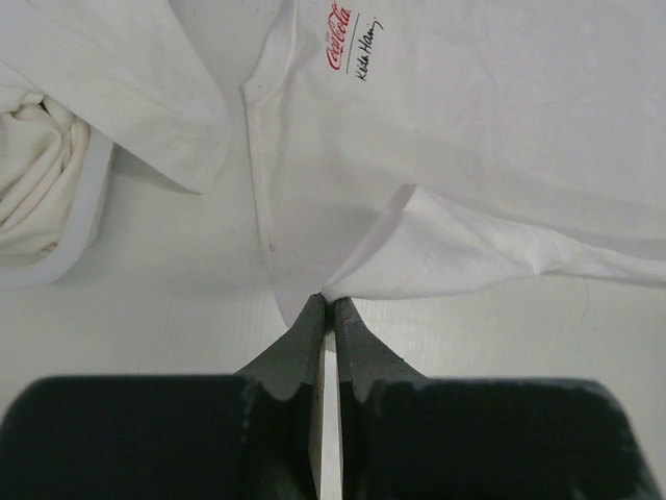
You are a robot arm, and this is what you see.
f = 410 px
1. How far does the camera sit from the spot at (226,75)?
0.374 m
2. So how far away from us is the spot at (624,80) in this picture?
0.438 m
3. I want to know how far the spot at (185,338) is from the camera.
0.341 m
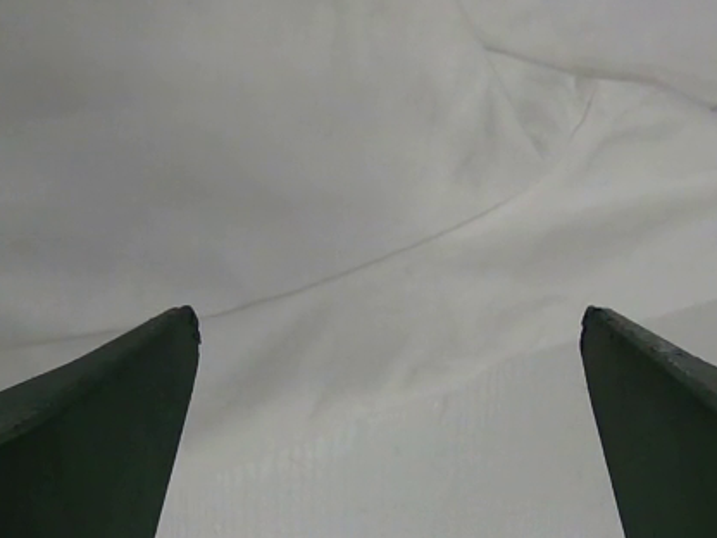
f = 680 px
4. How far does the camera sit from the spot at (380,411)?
0.250 m
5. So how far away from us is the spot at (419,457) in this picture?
0.260 m
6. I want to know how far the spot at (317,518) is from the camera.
0.251 m
